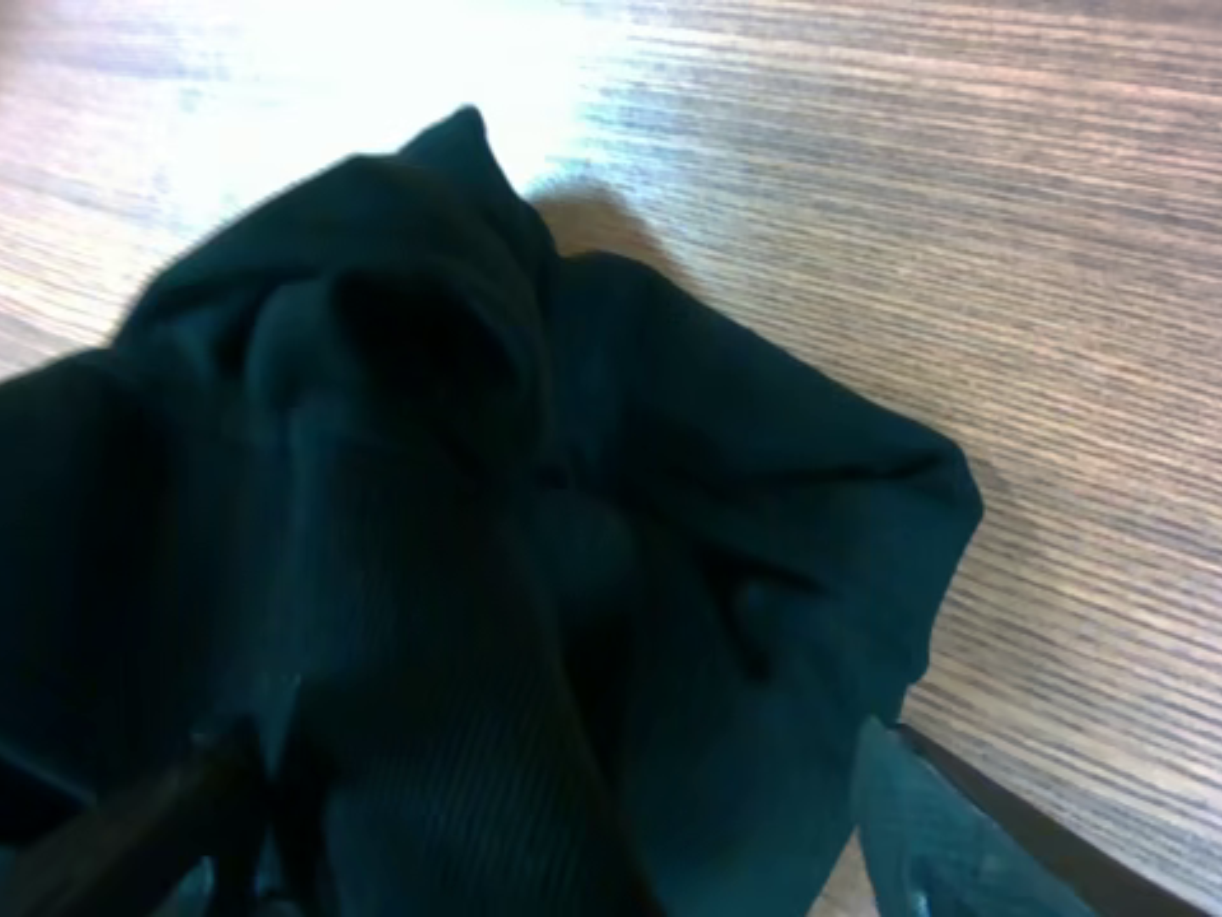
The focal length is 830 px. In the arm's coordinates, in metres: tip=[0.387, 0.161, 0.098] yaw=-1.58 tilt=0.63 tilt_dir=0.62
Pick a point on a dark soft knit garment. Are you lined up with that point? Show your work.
Dark soft knit garment: pixel (428, 492)
Spot straight below the gripper: (575, 759)
Offset right in the picture ~ -0.023 m
Offset up in the picture ~ 0.031 m
Picture right, in the arm's axes = (cos(yaw), sin(yaw)) = (cos(-1.58), sin(-1.58)) = (-0.009, -1.000)
Picture up, in the arm's axes = (-sin(yaw), cos(yaw)) = (1.000, -0.009)
Move = offset right * picture right + offset up * picture up = -0.023 * (-0.009, -1.000) + 0.031 * (1.000, -0.009) = (0.031, 0.023) m
New position = tip + move = (0.387, 0.161) + (0.031, 0.023) = (0.418, 0.184) m
Length of the move = sqrt(0.031**2 + 0.023**2) = 0.039 m
Lined up (within 0.02 m)? 0.039 >= 0.02, so no
